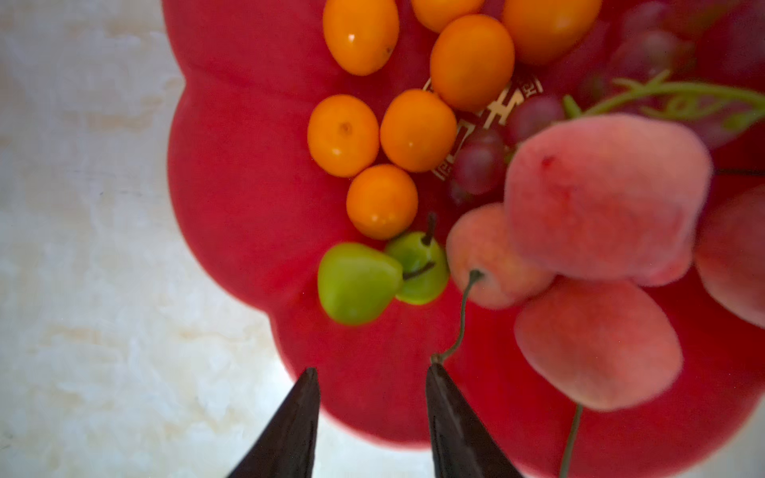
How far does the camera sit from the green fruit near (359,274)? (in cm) Roughly 10.1 centimeters from the viewpoint.
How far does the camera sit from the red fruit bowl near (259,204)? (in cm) Roughly 11.9 centimeters from the viewpoint.
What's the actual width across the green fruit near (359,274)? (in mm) About 31 millimeters, judging by the image.
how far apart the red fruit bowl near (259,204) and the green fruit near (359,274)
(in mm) Estimated: 55 millimeters.
